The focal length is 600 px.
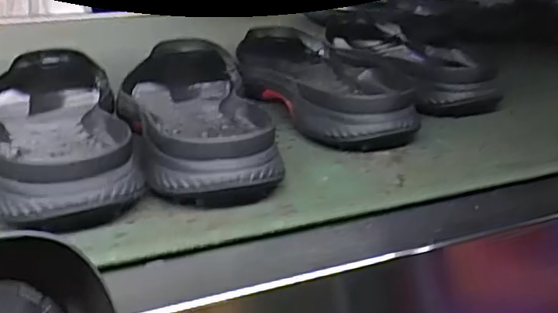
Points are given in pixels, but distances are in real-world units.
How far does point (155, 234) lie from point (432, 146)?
0.236 meters

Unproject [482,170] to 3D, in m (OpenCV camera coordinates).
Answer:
(0.145, 0.010, 0.427)

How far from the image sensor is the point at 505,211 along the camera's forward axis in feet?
1.171

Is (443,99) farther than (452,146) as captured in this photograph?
Yes

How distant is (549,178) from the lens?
409 millimetres

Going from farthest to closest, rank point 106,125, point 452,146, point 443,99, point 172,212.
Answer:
point 443,99 → point 452,146 → point 106,125 → point 172,212

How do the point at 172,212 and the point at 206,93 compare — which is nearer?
the point at 172,212

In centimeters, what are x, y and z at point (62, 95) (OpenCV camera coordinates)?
(-19.5, -5.5, 53.8)

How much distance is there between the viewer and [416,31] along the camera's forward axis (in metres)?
0.749

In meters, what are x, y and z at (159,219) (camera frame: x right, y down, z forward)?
(-0.072, 0.038, 0.360)

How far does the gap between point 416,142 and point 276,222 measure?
0.562ft

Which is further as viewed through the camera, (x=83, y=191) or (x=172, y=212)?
(x=172, y=212)

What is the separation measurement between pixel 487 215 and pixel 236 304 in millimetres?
445

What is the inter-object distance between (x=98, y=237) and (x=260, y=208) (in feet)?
0.324

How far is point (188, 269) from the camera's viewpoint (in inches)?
12.16

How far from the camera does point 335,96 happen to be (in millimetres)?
472

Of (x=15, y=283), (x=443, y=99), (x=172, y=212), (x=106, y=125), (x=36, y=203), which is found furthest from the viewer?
(x=443, y=99)

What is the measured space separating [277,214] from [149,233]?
0.078 meters

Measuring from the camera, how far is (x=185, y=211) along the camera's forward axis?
0.369 meters

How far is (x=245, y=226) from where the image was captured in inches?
13.97

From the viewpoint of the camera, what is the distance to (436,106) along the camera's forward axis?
1.729 feet

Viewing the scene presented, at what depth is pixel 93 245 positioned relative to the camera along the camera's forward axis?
331 millimetres

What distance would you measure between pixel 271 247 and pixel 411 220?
0.283ft
